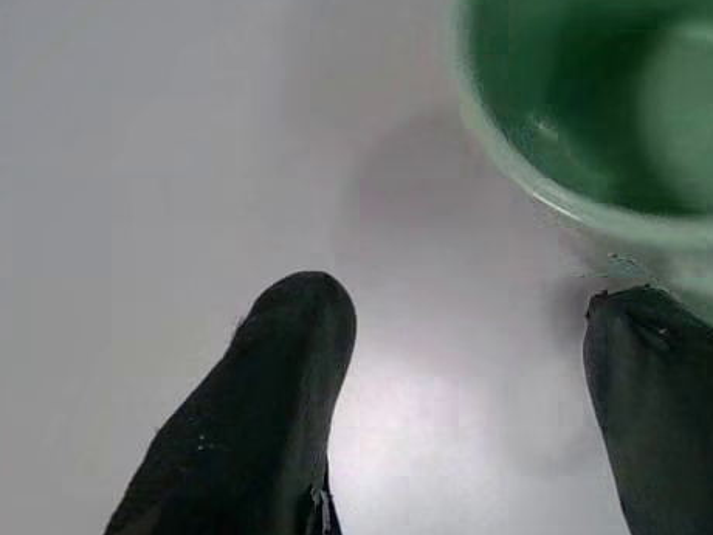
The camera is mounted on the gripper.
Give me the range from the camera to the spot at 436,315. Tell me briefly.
Approximately 178 mm.
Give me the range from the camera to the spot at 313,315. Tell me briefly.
Approximately 89 mm.
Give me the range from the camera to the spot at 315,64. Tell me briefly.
Approximately 206 mm.
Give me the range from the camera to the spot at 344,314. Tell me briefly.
Approximately 109 mm.
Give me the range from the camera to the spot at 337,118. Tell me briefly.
Approximately 200 mm.
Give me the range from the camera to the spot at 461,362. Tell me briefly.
Approximately 173 mm.
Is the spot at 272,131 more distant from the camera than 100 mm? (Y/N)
Y.
